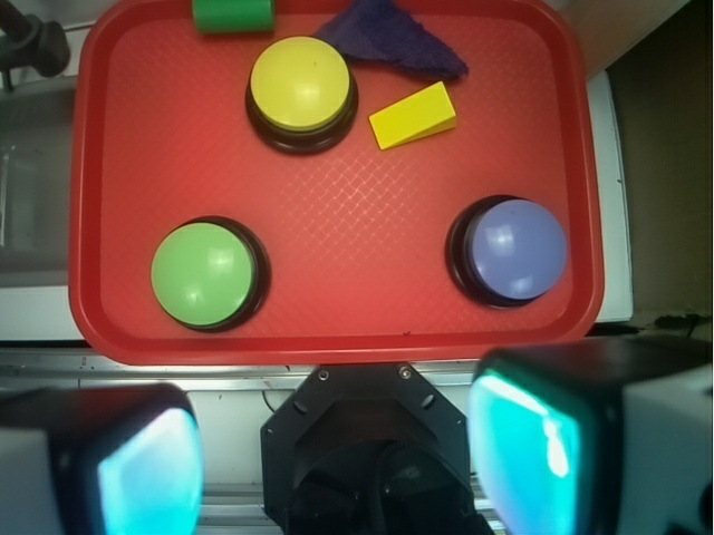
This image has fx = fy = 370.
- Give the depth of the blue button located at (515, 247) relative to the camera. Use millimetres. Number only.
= 250
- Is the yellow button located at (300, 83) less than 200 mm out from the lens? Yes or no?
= no
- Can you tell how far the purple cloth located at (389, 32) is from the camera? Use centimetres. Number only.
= 28.5
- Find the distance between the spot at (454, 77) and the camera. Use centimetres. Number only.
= 28.9
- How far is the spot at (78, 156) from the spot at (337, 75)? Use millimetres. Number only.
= 205
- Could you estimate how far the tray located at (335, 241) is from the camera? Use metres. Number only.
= 0.283
